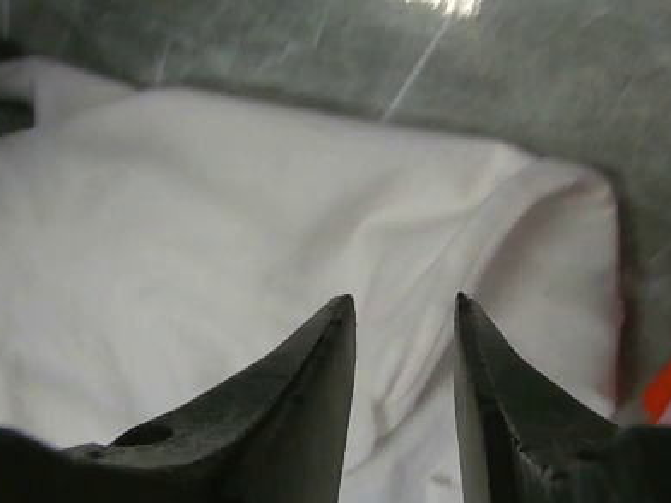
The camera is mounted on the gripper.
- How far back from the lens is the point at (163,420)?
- About 0.087 m.
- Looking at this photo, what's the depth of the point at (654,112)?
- About 0.172 m.
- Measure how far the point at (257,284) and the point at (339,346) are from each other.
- About 0.119 m.
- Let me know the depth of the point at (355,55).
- About 0.202 m.
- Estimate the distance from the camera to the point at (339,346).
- About 0.124 m.
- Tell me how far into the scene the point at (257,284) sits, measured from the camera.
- About 0.239 m.
